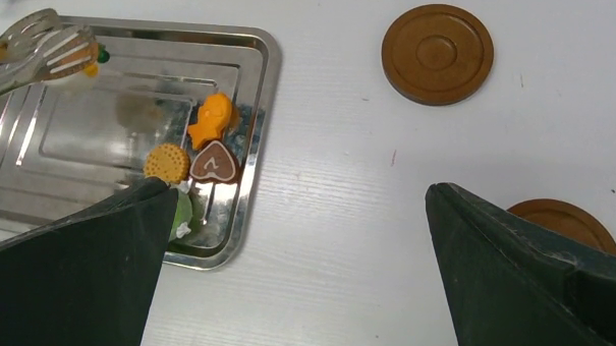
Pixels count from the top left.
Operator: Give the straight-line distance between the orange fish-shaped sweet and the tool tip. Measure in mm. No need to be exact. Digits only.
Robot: 318
